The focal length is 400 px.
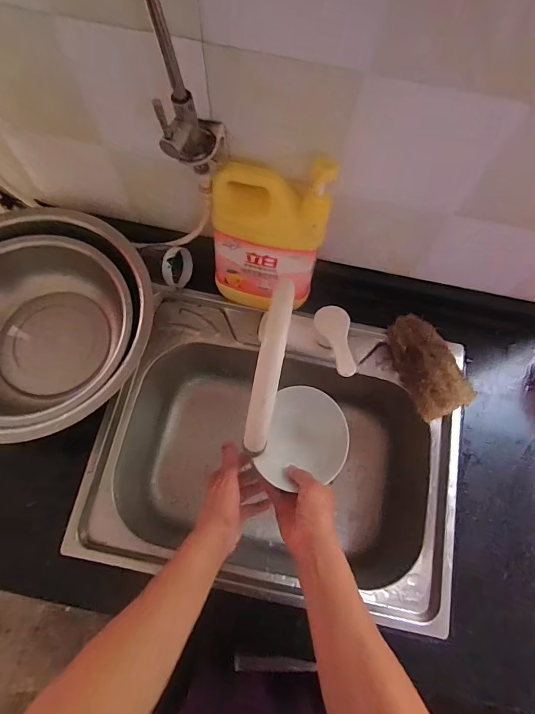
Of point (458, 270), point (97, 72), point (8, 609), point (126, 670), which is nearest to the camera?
point (126, 670)

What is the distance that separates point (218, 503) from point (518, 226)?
504mm

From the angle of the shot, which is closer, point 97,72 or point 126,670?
point 126,670

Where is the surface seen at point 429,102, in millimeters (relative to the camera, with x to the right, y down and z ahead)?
(155, -244, 382)

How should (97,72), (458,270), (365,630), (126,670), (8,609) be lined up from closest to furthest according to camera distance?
(126,670) < (365,630) < (97,72) < (458,270) < (8,609)

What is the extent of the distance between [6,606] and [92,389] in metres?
1.069

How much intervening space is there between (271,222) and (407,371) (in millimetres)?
305

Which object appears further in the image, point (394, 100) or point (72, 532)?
point (72, 532)

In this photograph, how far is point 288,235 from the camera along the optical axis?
50.4 cm

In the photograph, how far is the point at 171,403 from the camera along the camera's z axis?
2.406 feet

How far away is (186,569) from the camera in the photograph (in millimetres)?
417

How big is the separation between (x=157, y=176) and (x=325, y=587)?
558mm

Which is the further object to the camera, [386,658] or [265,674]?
[265,674]

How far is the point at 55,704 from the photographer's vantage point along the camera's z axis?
299mm

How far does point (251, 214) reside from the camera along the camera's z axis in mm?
493

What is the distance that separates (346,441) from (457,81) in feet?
1.344

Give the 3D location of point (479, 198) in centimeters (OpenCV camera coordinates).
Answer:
(24.8, -18.6, 46.5)

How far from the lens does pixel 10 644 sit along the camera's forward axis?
3.738 feet

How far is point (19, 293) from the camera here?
0.626m

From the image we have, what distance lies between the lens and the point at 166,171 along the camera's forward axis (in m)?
0.550

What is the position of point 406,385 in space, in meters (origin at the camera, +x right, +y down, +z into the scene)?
(0.220, 0.046, 0.629)

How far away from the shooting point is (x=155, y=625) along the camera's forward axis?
0.370 meters

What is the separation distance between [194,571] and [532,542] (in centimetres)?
47.5
